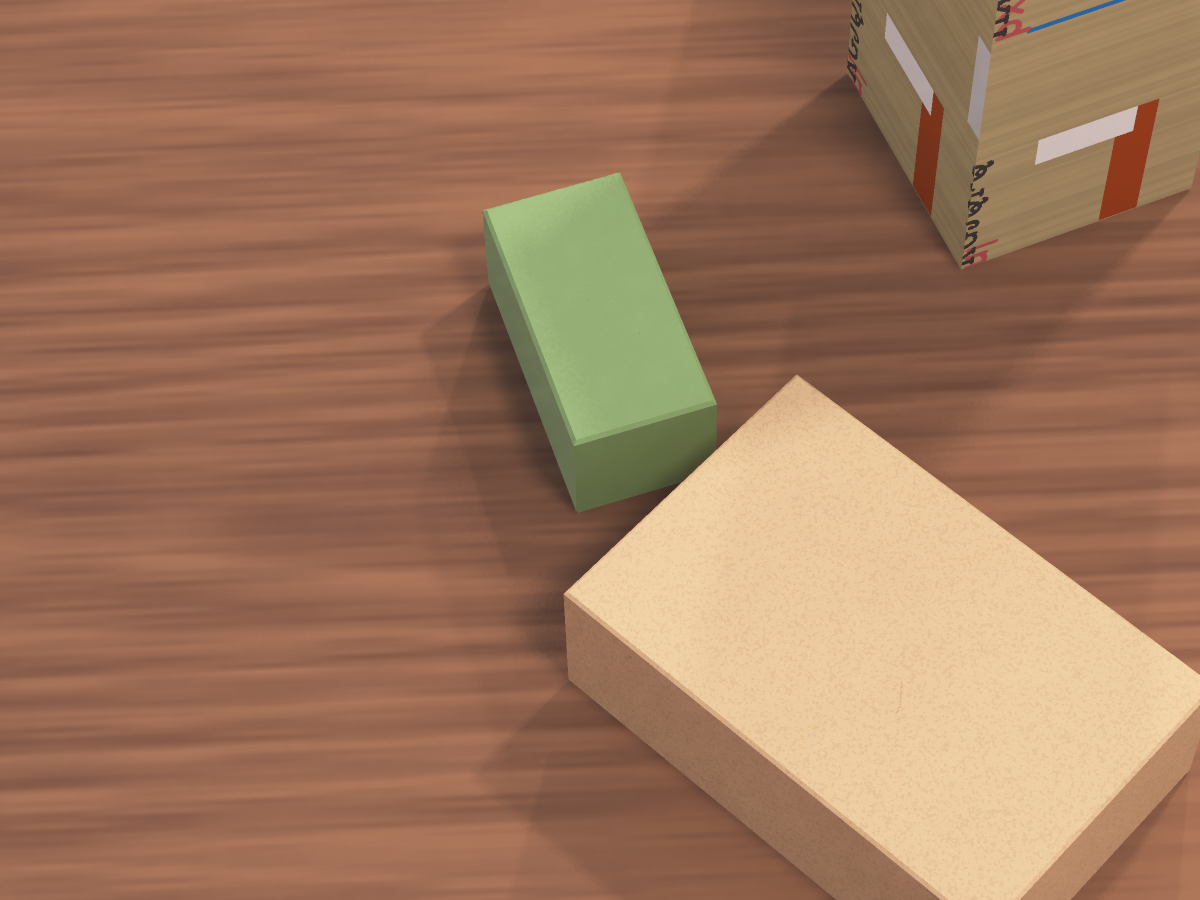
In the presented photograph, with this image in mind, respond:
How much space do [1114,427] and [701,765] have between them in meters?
0.14

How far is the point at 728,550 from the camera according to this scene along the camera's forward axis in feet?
2.33

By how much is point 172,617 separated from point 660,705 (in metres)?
0.13

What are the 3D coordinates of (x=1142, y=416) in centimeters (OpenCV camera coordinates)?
(13.5, -0.8, 77.8)

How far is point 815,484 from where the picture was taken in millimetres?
720

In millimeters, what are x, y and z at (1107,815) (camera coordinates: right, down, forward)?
(111, 80, 684)

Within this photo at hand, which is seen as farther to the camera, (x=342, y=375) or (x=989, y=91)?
(x=342, y=375)

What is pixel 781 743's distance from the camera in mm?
685

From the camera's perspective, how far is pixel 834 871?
70.0 cm

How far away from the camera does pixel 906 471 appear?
0.72 metres

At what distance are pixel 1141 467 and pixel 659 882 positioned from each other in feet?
0.53

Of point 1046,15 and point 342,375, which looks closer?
point 1046,15

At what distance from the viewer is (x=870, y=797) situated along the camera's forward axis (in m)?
0.68

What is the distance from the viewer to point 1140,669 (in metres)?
0.69

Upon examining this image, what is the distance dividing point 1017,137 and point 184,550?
226 mm

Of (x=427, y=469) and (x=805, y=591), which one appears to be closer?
(x=805, y=591)

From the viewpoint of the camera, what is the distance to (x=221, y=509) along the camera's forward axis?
0.77 meters

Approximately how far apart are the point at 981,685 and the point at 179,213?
10.12 inches

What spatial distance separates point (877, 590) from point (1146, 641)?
0.199 ft

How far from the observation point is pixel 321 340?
0.80 m

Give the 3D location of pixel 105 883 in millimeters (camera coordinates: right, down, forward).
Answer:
(-113, 99, 717)
